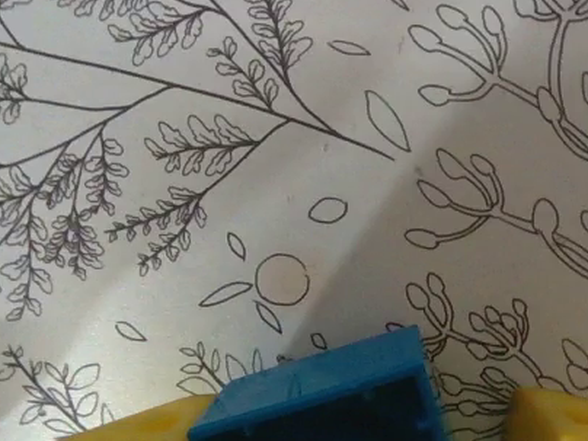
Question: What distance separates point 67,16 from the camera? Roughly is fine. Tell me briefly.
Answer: Point 67,16 is at a depth of 4 inches.

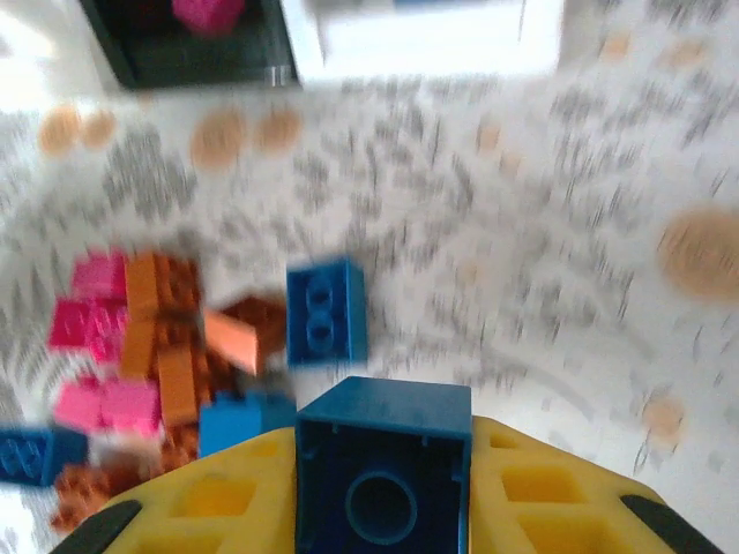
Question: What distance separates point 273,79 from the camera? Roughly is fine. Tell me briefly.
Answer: Point 273,79 is at a depth of 9 inches.

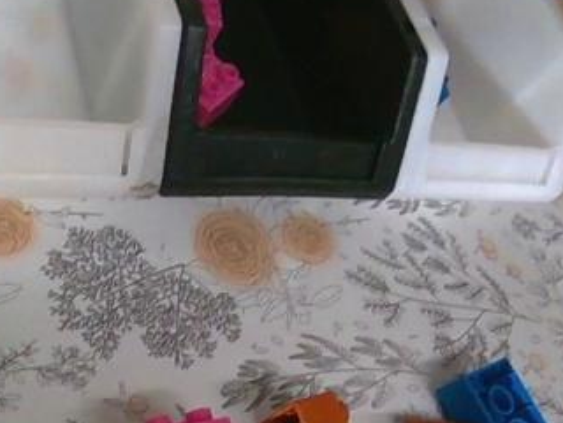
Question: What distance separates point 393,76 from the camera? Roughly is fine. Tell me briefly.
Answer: Point 393,76 is at a depth of 13 inches.

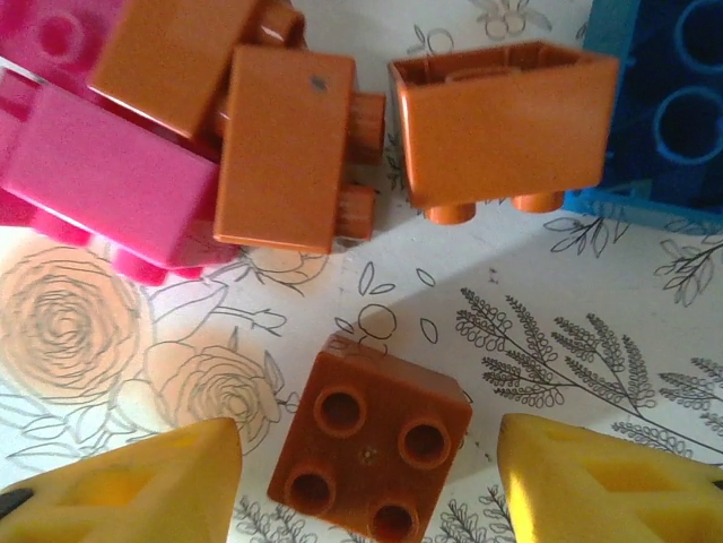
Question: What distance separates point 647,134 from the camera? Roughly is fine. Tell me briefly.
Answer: Point 647,134 is at a depth of 3 inches.

